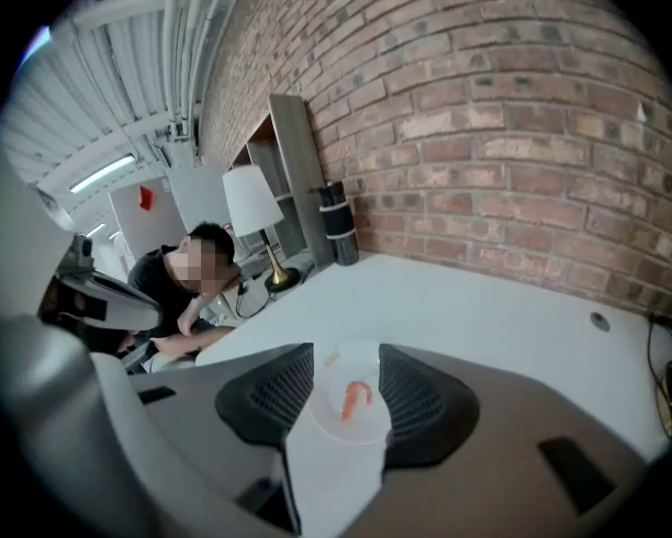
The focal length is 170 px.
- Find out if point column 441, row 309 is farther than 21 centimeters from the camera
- yep
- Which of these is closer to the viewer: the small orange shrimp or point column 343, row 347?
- the small orange shrimp
